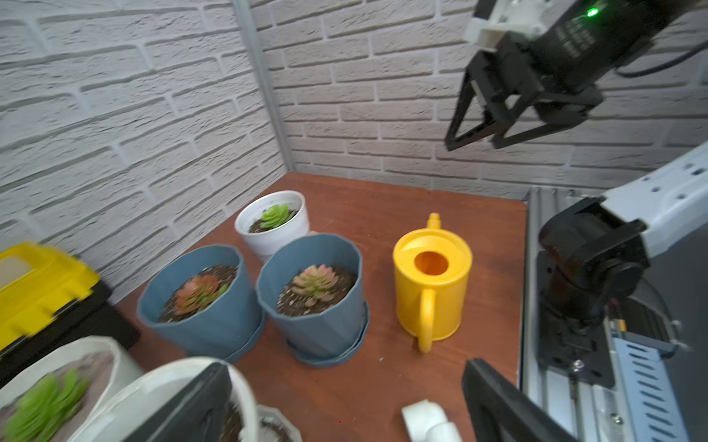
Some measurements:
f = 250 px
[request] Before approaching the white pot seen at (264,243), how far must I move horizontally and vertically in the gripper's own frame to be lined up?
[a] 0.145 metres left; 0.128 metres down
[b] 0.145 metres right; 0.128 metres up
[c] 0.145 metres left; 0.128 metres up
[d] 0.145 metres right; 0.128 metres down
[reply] a
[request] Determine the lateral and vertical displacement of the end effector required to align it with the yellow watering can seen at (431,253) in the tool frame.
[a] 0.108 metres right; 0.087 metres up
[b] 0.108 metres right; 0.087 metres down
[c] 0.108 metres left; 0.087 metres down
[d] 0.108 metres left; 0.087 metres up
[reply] b
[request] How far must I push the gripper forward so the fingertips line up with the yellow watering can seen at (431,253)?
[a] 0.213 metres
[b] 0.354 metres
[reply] a
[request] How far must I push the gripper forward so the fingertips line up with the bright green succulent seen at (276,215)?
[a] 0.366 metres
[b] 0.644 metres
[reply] a
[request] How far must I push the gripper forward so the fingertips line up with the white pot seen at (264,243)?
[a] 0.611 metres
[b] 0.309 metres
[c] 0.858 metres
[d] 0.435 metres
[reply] b
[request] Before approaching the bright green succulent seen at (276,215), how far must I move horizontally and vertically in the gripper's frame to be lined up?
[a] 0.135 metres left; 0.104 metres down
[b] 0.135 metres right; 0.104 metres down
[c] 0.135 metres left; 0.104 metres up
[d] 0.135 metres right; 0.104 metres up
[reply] a
